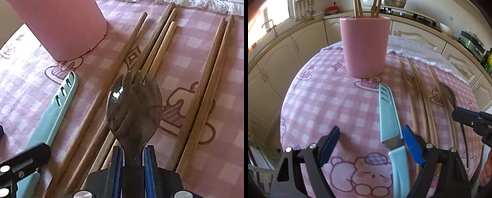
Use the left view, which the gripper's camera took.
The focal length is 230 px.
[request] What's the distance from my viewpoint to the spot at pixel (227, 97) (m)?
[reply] Looks like 0.157 m.
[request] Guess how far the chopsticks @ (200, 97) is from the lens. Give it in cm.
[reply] It's roughly 16.5 cm from the lens.
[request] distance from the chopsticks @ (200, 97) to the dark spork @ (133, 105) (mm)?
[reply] 66 mm or so.
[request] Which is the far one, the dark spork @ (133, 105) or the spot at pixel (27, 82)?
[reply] The spot at pixel (27, 82).
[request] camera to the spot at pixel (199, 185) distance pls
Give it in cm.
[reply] I'd say 13.1 cm.
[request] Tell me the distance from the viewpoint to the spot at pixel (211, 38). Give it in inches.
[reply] About 7.6 in.
